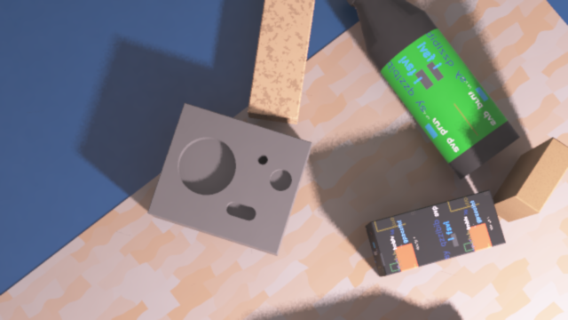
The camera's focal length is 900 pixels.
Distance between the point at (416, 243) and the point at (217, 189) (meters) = 0.149
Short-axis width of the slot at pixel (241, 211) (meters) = 0.010
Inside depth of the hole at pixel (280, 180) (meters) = 0.006
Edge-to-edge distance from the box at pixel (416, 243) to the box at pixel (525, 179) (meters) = 0.004
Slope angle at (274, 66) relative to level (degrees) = 0
